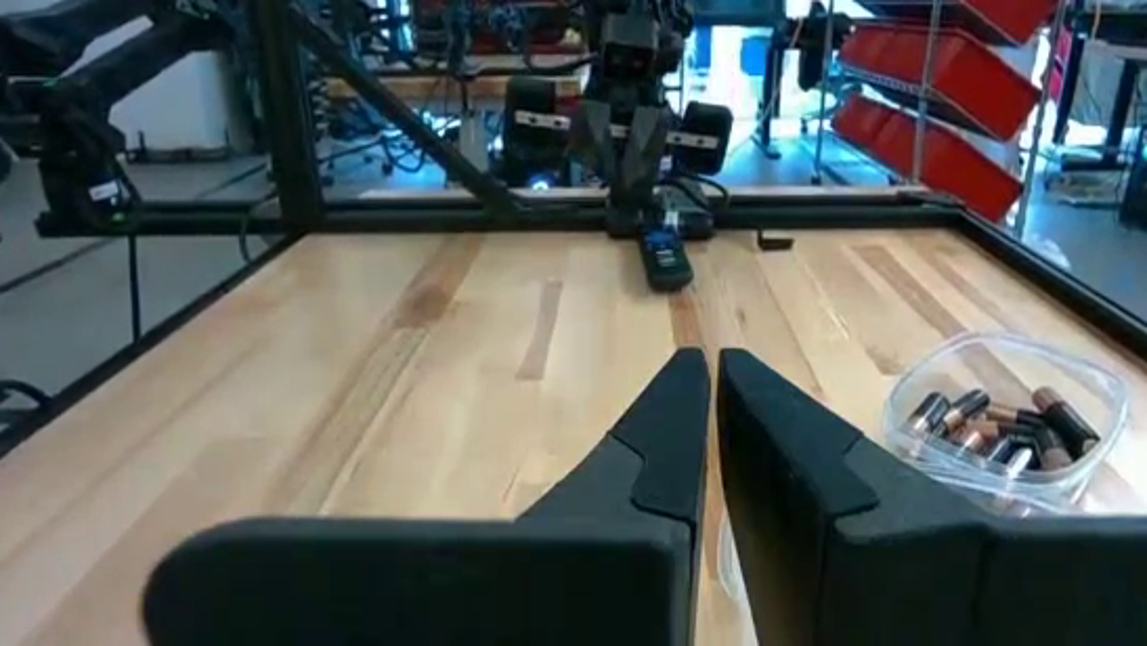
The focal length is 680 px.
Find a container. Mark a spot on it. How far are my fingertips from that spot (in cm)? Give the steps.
Where the fingertips would meet: at (724, 387), depth: about 10.9 cm
Container: at (1003, 363), depth: about 48.8 cm
Ahead = object depth - fingertip depth = 48.8 - 10.9 = 37.9 cm
Right of the fingertips: about 23.8 cm
Down from the fingertips: about 4.8 cm
Distance = sqrt(ahead^2 + right^2 + down^2) = sqrt(37.9^2 + 23.8^2 + 4.8^2) = 45.0 cm
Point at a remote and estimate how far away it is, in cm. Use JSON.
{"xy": [661, 244], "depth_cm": 67.3}
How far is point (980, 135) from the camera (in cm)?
255.9
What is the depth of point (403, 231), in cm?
77.0
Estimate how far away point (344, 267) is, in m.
0.670
